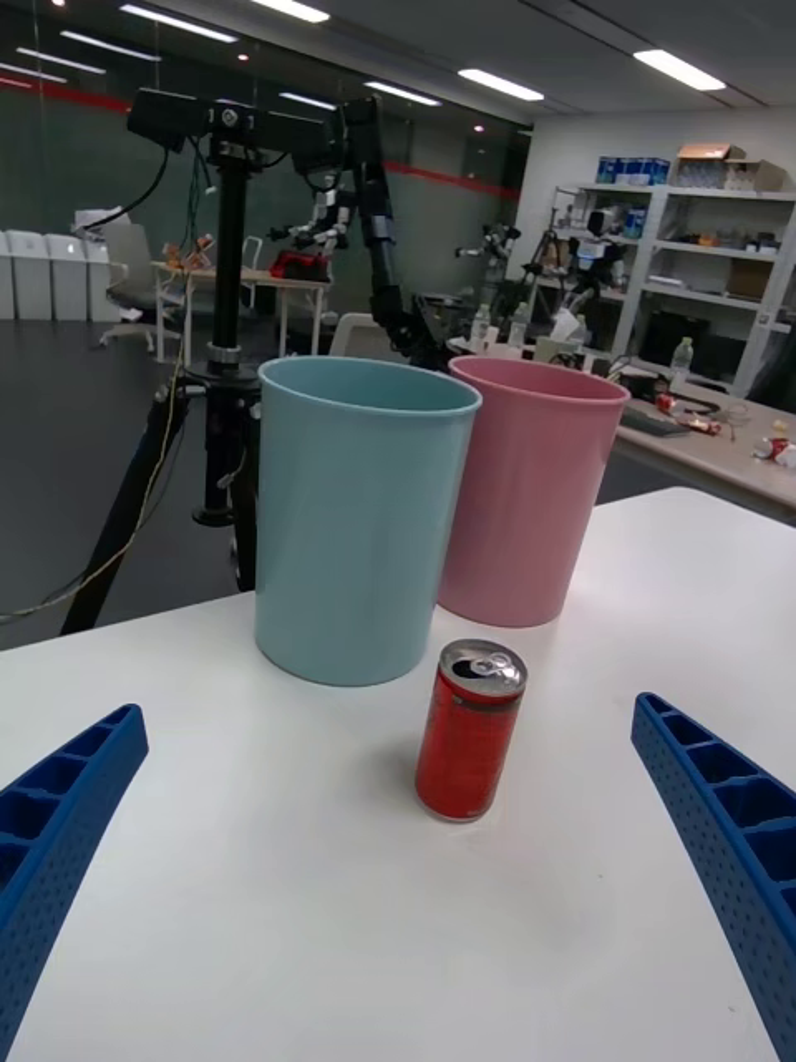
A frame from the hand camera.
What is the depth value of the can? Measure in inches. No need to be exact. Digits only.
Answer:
14
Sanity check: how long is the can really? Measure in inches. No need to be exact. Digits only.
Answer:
4
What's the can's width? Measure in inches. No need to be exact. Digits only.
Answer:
2
